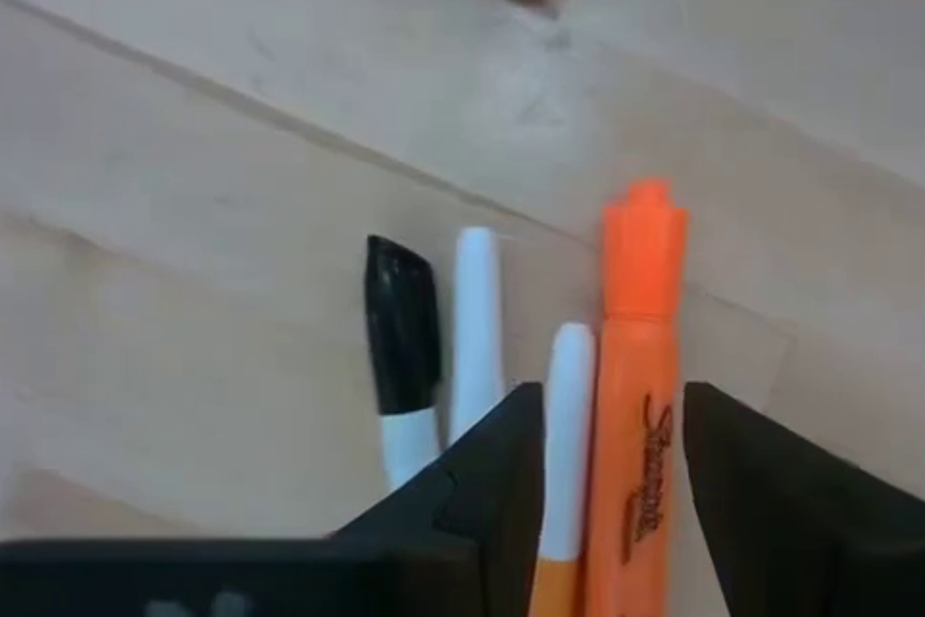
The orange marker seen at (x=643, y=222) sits 4.1 centimetres from the gripper's fingertips.
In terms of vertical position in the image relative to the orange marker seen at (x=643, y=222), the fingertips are further down.
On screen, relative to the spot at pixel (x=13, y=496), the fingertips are higher.
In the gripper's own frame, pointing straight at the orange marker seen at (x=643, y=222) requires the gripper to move up.
